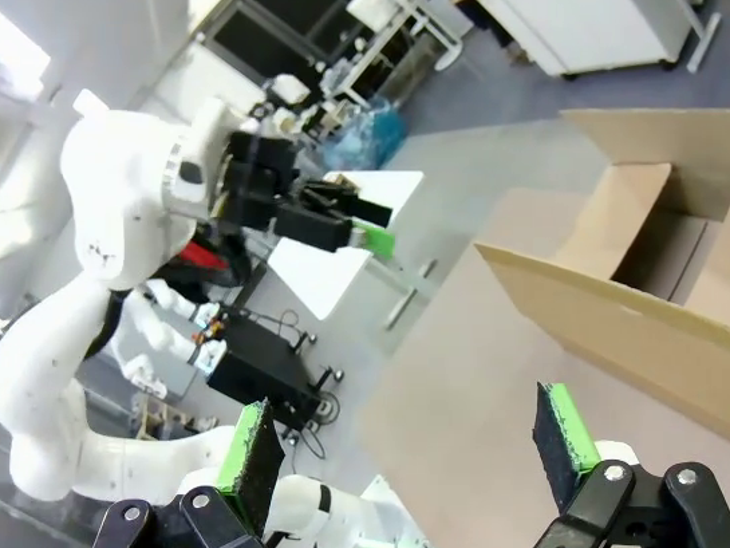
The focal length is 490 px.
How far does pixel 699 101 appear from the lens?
169.5 centimetres

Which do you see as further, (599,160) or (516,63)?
(516,63)

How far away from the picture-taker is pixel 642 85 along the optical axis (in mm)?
2073

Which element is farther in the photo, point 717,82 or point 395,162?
point 395,162

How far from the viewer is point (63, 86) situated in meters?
2.708

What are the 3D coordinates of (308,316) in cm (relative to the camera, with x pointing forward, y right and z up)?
(370.9, -43.1, -32.6)

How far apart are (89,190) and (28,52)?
8.107 feet

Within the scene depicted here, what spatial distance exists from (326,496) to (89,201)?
2.041ft

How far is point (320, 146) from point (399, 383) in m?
4.048

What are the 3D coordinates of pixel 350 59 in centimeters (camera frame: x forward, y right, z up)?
(480.0, -16.8, 225.0)

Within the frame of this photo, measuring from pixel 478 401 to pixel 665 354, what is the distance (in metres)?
0.397

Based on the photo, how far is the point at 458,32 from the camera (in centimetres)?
474.3

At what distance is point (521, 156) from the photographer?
8.584 feet

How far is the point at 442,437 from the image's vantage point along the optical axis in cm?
73.5

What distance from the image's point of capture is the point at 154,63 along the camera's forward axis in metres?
4.335

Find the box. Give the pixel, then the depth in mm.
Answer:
[666,275], 554 mm

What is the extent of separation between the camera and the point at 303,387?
107.06 inches

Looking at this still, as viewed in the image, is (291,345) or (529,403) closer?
(529,403)
